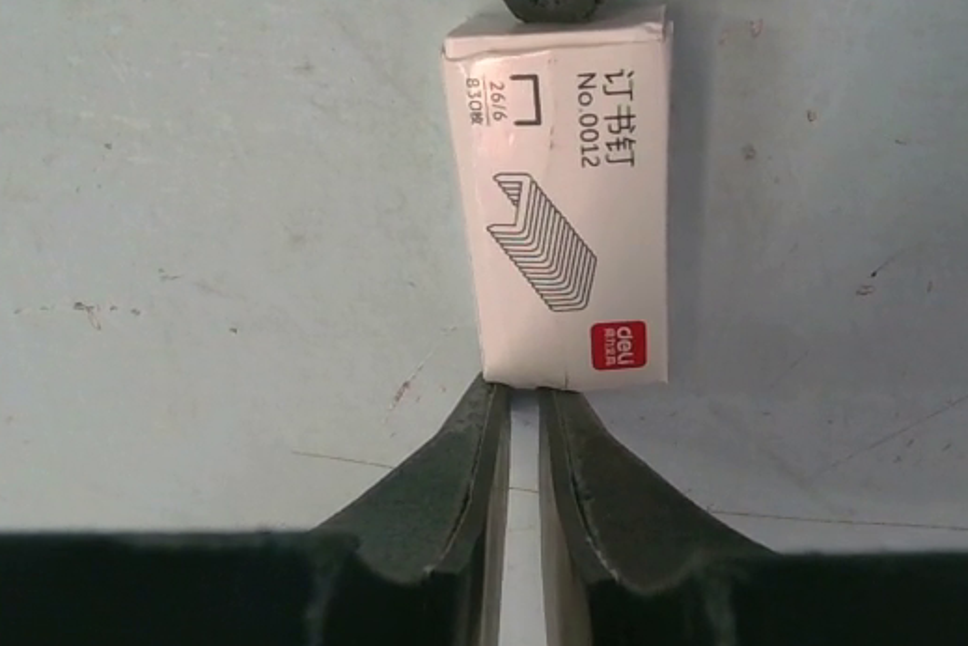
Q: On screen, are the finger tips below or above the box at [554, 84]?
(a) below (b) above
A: (a)
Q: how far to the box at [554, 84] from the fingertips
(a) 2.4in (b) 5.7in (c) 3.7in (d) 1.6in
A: (a)
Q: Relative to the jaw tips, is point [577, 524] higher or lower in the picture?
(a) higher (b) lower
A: (b)
